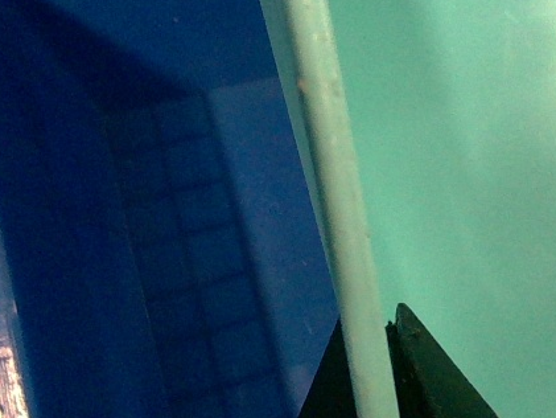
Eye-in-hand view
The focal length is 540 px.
Guess how far the spot at pixel [3, 37] is from the lens. Report lengths in cm. Approx. 21.9 centimetres.
Guess how far the spot at pixel [362, 398] is from the lens. Report lengths in cm. Approx. 6.6 centimetres.
Guess how far the spot at pixel [32, 251] is from the lens. Report lengths in cm. Approx. 19.6 centimetres.
Guess how far the spot at pixel [38, 254] is from the lens. Report lengths in cm. Approx. 20.0 centimetres.
Guess how far the spot at pixel [283, 244] is from the lens. Report lengths in cm. Approx. 34.3 centimetres.
Guess how far the spot at pixel [285, 365] is from the lens. Report lengths in cm. Approx. 33.1 centimetres.
